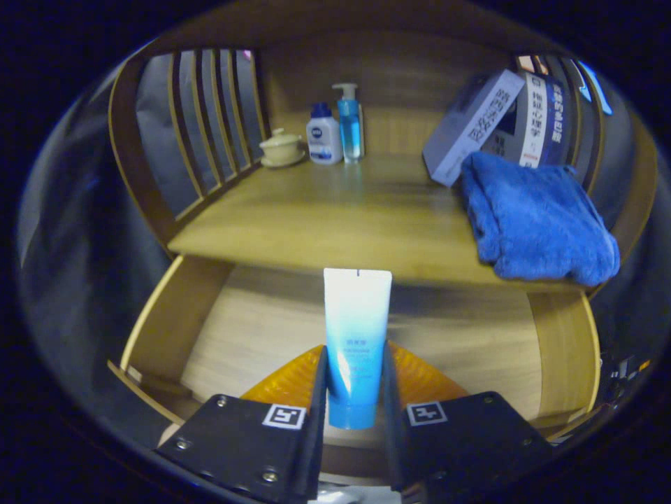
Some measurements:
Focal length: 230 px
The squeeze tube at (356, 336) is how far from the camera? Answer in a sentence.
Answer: Along the camera's viewing axis, the squeeze tube at (356, 336) is 12.2 cm out.
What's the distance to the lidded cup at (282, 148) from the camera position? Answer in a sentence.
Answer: Measured from the camera, the lidded cup at (282, 148) is 37.7 cm away.
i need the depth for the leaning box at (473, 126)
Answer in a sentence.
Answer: Measured from the camera, the leaning box at (473, 126) is 21.6 cm away.
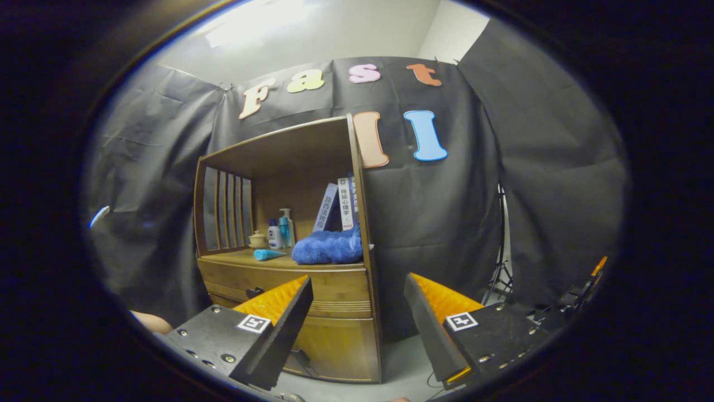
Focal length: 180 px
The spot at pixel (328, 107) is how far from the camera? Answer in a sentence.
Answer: Along the camera's viewing axis, the spot at pixel (328, 107) is 79.6 cm out.
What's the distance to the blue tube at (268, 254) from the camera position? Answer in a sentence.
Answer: Measured from the camera, the blue tube at (268, 254) is 44.1 cm away.
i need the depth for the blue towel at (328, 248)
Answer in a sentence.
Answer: Measured from the camera, the blue towel at (328, 248) is 36.6 cm away.
